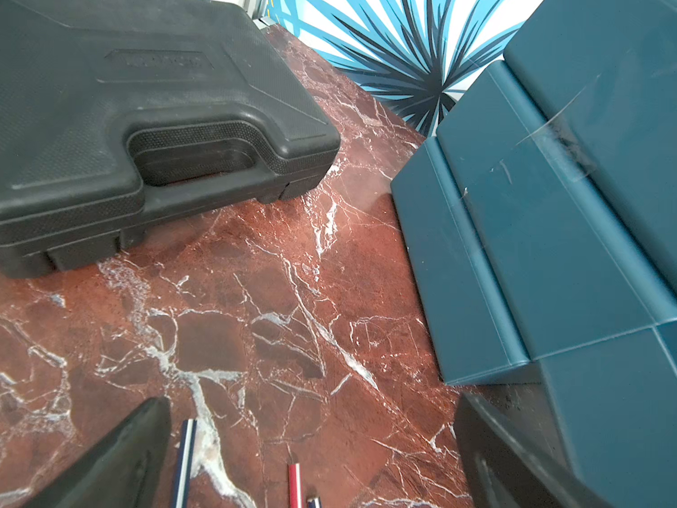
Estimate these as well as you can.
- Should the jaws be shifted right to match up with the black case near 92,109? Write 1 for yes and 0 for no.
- 0
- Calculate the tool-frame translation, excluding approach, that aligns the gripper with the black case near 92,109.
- 121 millimeters to the left, 72 millimeters up
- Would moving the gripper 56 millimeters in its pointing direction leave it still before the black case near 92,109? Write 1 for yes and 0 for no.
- 1
